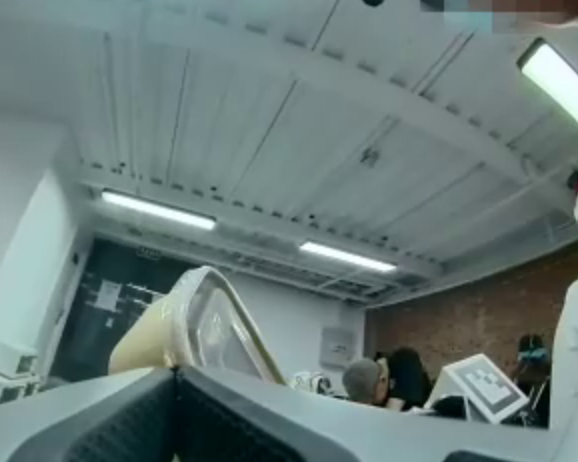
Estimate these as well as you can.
> Is the spot at pixel (273, 111) in excess of 3.2 meters from the lens?
no
> Would the spot at pixel (385, 247) be farther from the viewpoint than the spot at pixel (205, 225)?
yes
> closer one? the spot at pixel (155, 39) / the spot at pixel (291, 281)
the spot at pixel (155, 39)
> i need the depth for the spot at pixel (331, 9)
1.66 meters
> Give me the direct distance from the spot at pixel (273, 111) to the spot at pixel (291, 281).
3.50 meters
> In this picture, how far from the camera is the spot at pixel (269, 251)?
4.80 meters
> Give the 3D distance separating the spot at pixel (205, 225) and the spot at pixel (331, 9).
2.38 meters
